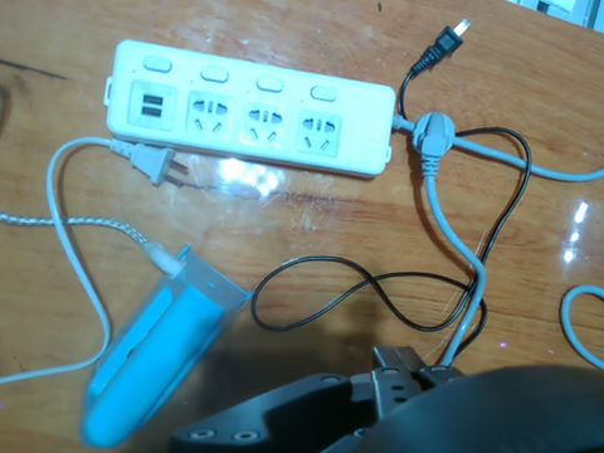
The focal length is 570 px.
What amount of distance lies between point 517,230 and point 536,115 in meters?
0.10

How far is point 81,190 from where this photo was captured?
1.473 ft

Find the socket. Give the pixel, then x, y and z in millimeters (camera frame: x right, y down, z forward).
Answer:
(252, 107), at (-38, -91, 434)

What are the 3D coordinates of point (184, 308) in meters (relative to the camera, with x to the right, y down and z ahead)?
(-0.076, 0.053, 0.367)

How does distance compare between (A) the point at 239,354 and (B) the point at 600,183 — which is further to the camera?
(B) the point at 600,183

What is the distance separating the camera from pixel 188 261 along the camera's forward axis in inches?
17.02

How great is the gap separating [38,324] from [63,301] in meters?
0.03

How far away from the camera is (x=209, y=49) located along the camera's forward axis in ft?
1.51

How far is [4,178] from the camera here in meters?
0.44

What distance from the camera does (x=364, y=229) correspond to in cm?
47.8

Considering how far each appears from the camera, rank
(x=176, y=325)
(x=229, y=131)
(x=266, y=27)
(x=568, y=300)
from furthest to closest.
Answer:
(x=568, y=300) > (x=266, y=27) > (x=229, y=131) > (x=176, y=325)

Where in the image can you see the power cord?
(79,219)

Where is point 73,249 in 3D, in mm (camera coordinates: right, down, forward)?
(-180, 18, 449)

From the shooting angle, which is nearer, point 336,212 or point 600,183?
point 336,212

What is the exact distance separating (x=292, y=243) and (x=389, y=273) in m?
0.09

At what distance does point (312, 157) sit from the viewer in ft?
1.45

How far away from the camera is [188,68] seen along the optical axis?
0.43 m

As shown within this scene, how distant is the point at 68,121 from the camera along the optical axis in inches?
17.59

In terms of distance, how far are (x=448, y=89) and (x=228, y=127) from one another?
193mm
